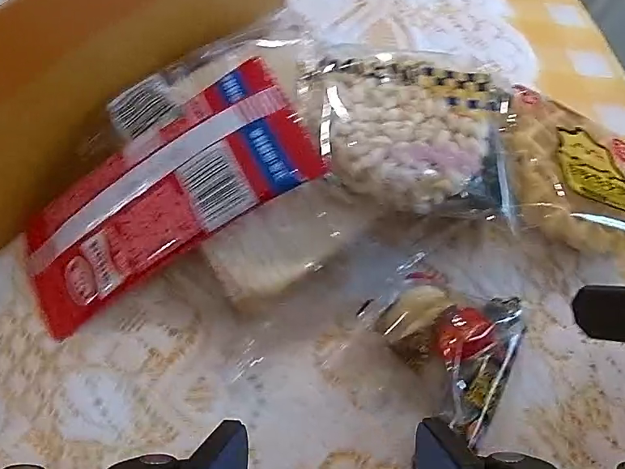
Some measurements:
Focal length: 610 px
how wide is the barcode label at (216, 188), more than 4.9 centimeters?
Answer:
No
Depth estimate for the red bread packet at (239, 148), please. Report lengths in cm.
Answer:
Around 23.1 centimeters
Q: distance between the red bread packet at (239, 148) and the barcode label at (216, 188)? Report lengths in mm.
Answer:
Around 18 millimeters
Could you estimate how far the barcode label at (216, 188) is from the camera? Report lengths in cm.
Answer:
Around 23.0 centimeters
